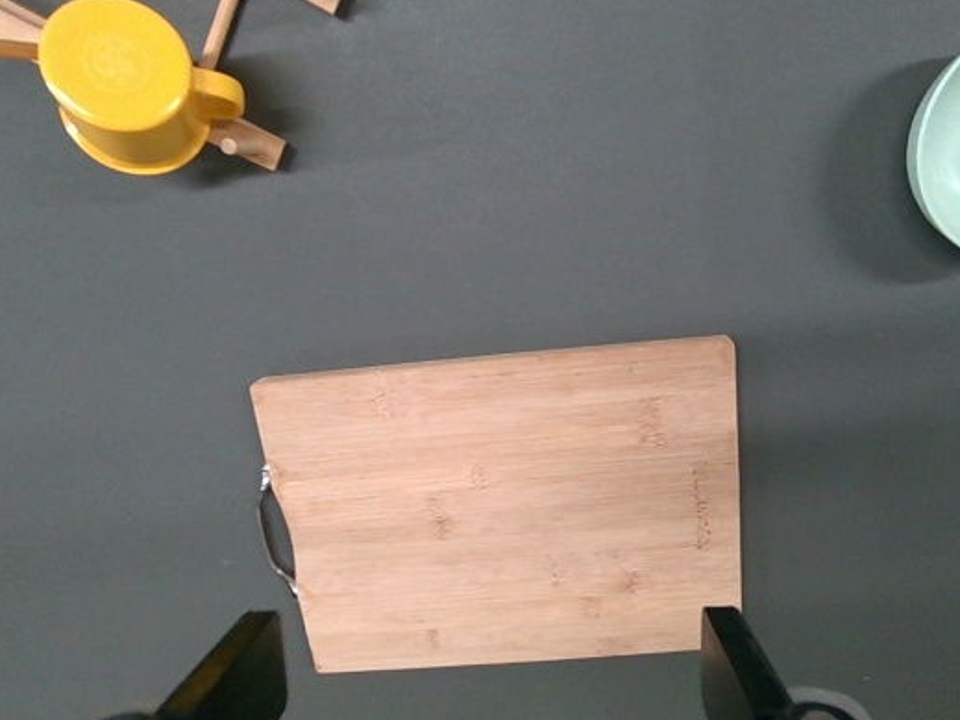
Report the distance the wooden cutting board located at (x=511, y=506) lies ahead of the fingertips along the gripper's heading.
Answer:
roughly 13.6 inches
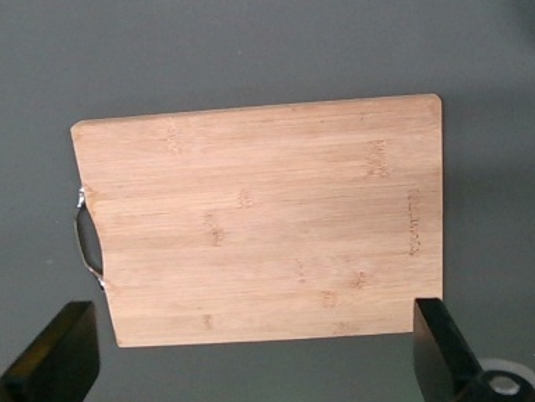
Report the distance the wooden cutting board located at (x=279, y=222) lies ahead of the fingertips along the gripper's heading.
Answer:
roughly 13.4 inches
